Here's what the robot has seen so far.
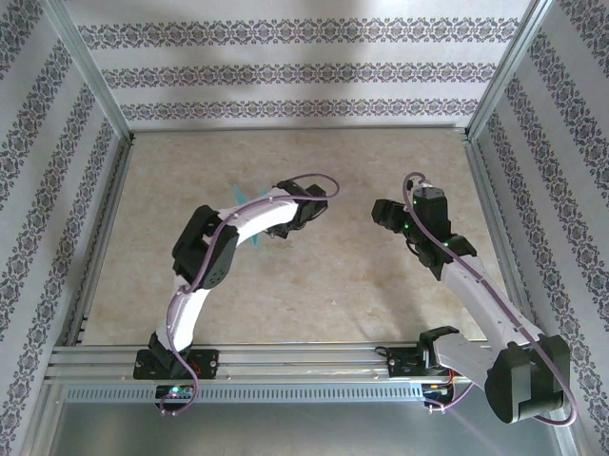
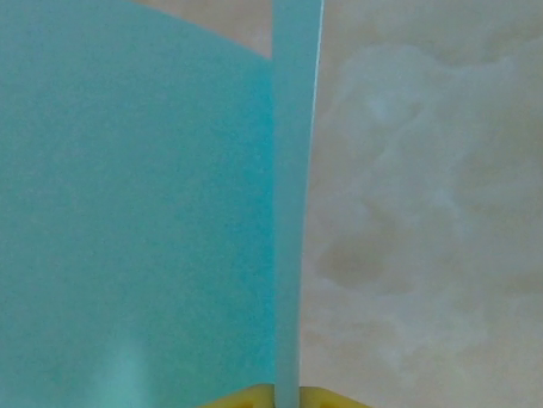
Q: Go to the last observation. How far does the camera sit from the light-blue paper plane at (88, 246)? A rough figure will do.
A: 16 cm
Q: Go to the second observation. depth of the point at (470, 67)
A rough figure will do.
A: 12 cm
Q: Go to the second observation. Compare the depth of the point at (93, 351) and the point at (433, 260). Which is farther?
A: The point at (93, 351)
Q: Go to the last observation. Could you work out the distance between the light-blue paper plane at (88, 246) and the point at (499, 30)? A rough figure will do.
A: 14 cm
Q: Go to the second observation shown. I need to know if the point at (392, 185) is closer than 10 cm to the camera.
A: No
